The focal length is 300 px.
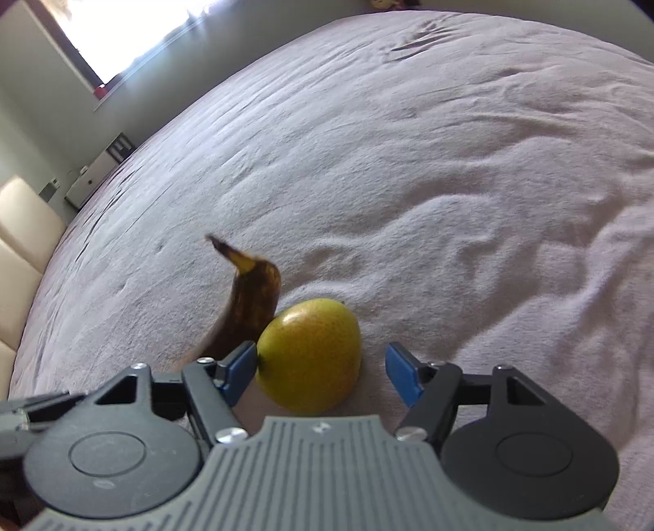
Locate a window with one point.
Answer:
(135, 32)

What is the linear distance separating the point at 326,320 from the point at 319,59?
2.558 ft

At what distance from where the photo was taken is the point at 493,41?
0.37 meters

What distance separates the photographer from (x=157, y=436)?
2.04 inches

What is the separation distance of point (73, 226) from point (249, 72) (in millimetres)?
1133

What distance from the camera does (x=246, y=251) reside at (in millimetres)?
302

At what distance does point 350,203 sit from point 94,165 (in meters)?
2.01

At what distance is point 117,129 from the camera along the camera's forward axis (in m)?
1.66

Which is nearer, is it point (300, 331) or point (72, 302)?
point (300, 331)

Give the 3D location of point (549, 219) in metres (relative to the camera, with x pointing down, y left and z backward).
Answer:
(-0.039, -0.162, -0.172)

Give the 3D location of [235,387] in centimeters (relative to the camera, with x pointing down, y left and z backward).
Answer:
(4.0, 3.1, -10.0)

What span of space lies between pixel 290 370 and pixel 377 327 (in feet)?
0.26

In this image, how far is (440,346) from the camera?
0.17 m

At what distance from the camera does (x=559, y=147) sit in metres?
0.20

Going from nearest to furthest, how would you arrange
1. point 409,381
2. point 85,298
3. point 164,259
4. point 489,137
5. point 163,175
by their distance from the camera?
point 409,381, point 489,137, point 164,259, point 85,298, point 163,175

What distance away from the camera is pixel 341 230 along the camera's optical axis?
0.842 ft

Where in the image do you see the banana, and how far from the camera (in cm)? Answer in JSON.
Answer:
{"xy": [249, 306], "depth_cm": 18.5}

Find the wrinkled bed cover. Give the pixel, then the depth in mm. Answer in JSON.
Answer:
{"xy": [449, 184], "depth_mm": 229}

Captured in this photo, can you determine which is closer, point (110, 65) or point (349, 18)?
point (349, 18)

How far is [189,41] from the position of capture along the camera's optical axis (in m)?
1.47

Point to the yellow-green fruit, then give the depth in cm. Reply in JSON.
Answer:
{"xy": [310, 351], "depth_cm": 13.6}
